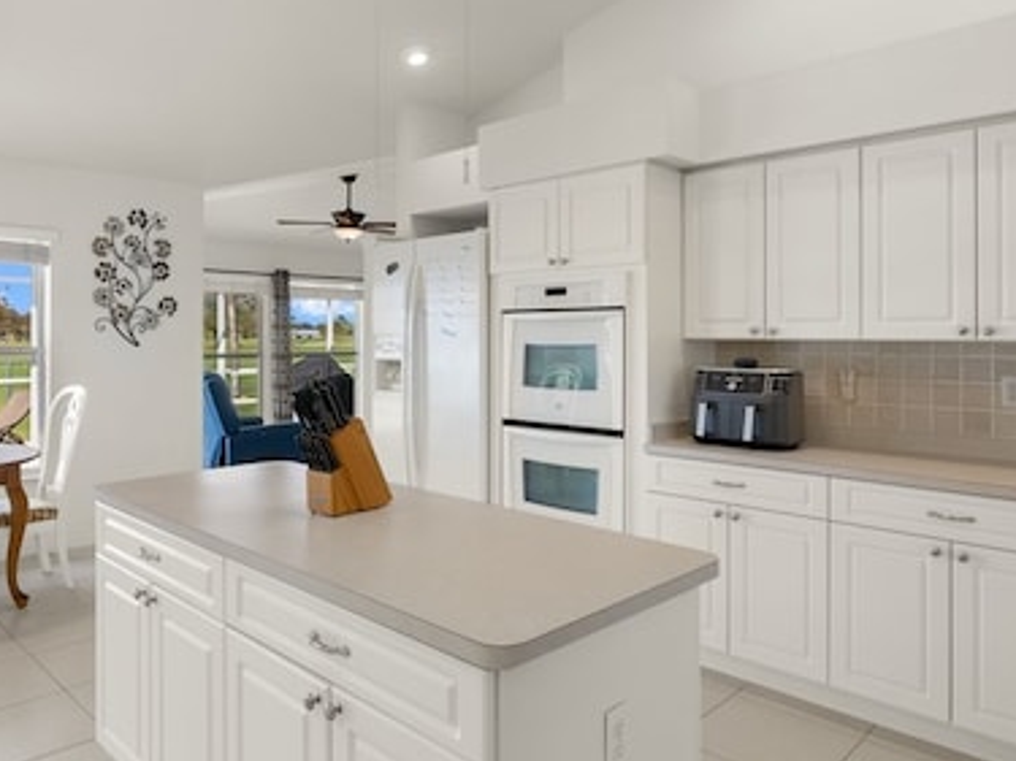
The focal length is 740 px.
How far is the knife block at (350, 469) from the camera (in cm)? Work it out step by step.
Edges: (354, 417), (354, 514)
Physical size ≈ 25.5 cm
Size in pixels = 514 - 417 = 97 px
Distance = focal length · physical size / size in pixels = 740 · 25.5 / 97 = 194.5 cm
